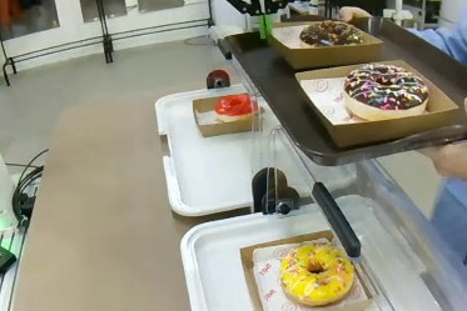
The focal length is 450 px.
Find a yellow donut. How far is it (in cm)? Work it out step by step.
Location: (316, 272)
Edges: (281, 274), (353, 274)
Apparent span = 353 - 281 = 72 px
Physical span ≈ 9.1 cm
Distance from the camera = focal length · physical span / apparent span = 450 · 9.1 / 72 = 56.9 cm
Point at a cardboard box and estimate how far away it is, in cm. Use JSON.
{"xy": [447, 111], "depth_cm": 42.1}
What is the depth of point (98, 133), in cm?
96.3
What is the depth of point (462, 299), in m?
0.498
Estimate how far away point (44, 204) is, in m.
0.772
